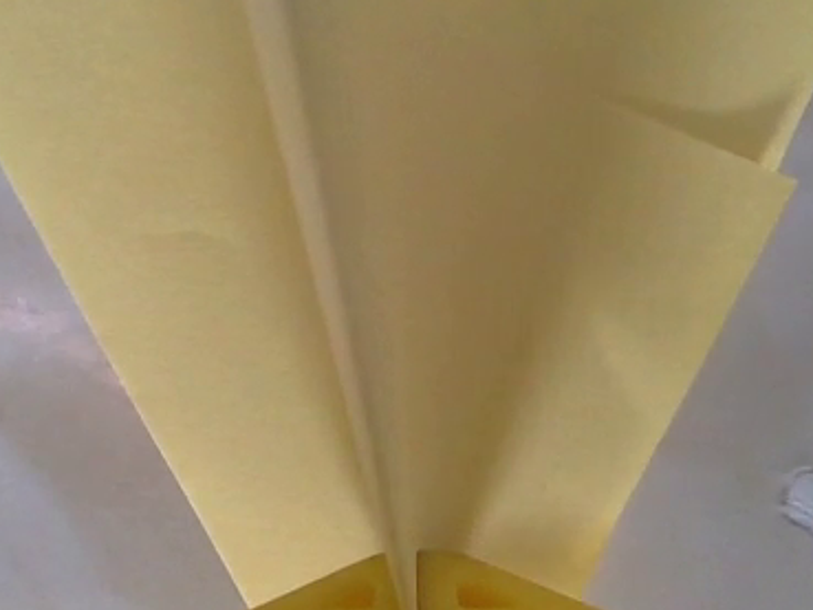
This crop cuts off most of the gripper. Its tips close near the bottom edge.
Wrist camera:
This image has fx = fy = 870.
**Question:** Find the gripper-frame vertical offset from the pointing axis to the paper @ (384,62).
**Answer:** up by 2.1 inches

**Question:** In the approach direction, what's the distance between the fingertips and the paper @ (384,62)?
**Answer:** 0.6 inches

